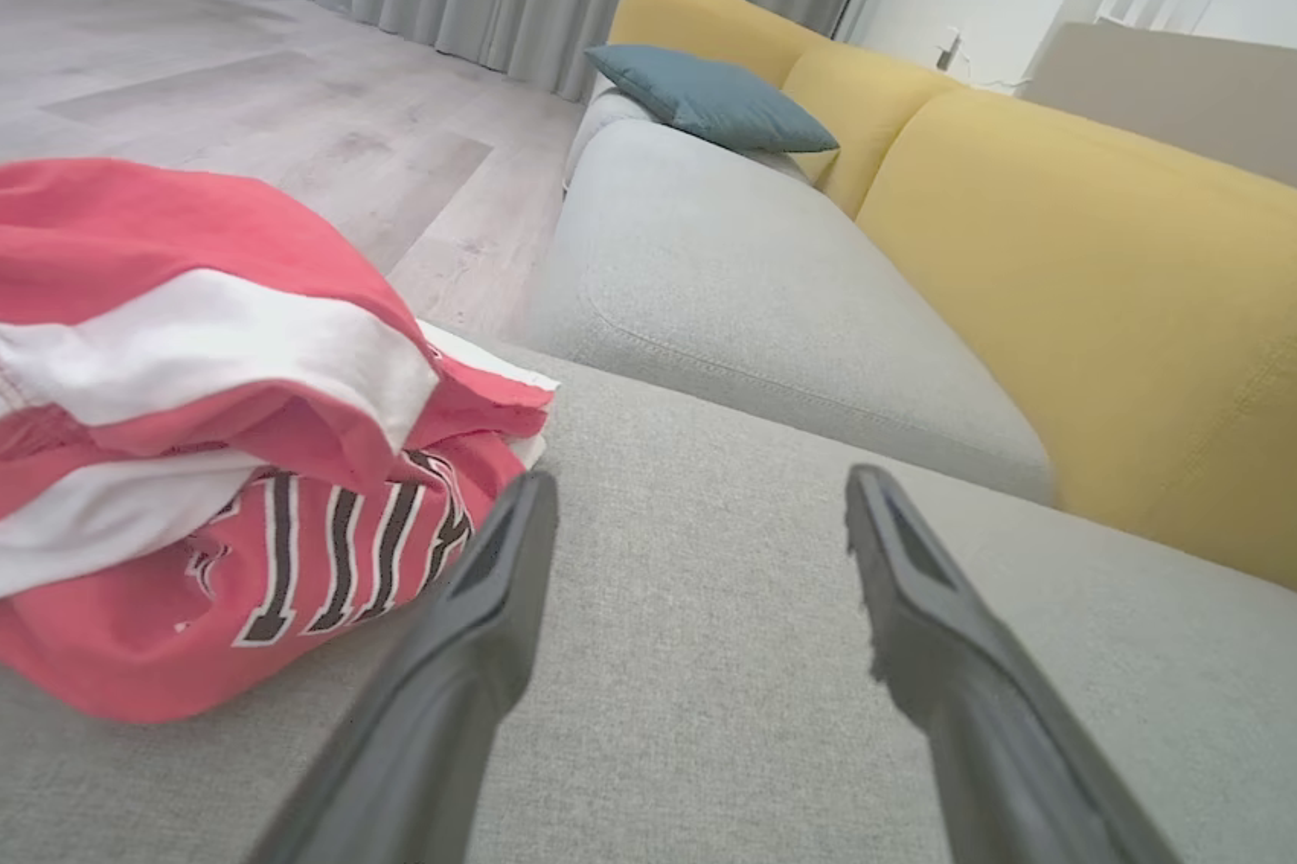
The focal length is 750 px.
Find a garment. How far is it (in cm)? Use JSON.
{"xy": [179, 427], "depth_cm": 15.8}
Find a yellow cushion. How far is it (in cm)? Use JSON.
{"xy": [1241, 346], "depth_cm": 68.9}
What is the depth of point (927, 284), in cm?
126.7
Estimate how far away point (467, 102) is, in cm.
269.9
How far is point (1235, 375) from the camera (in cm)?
69.0
